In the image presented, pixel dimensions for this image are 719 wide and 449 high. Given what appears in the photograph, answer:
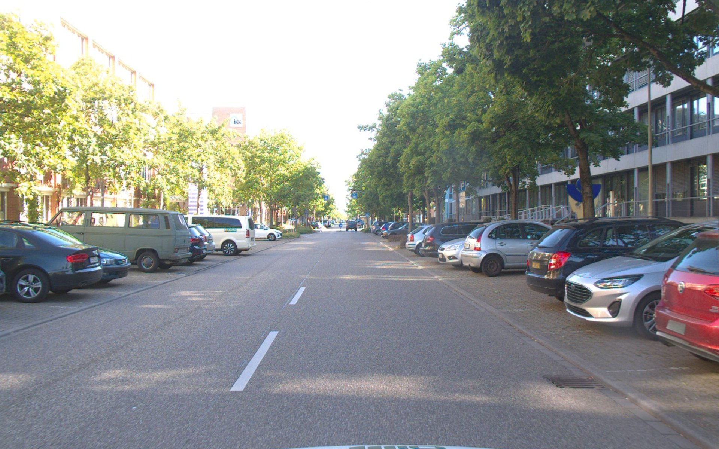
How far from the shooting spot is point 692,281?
5.86 metres

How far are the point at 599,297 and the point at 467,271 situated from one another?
10.3 m

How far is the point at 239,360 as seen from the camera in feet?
22.3

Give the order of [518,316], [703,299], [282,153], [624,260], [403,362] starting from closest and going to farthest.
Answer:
[703,299]
[403,362]
[624,260]
[518,316]
[282,153]

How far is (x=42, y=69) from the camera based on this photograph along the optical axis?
64.6ft

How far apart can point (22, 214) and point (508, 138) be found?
25.3m

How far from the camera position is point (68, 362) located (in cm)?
688

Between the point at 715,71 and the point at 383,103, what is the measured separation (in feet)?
75.7

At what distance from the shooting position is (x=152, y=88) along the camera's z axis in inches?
2152

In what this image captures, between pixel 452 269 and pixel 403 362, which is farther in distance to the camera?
pixel 452 269

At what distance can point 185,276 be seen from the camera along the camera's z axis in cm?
1817

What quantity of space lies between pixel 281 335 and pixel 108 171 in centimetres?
2655

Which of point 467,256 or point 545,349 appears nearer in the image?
point 545,349

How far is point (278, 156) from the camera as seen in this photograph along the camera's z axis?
56.2 metres

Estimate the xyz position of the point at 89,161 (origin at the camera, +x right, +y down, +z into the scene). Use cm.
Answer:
(-1279, -263, 2805)

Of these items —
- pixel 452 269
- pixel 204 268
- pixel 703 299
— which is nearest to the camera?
pixel 703 299

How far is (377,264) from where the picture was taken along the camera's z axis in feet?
70.2

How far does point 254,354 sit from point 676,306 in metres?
4.62

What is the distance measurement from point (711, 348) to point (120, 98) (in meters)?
28.7

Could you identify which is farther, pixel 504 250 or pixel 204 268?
pixel 204 268

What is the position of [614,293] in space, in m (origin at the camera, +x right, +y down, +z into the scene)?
(3.26, 0.90, 7.91)

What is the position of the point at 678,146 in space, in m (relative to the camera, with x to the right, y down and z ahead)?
(16.60, -3.74, 32.05)

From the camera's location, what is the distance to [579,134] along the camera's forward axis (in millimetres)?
23182
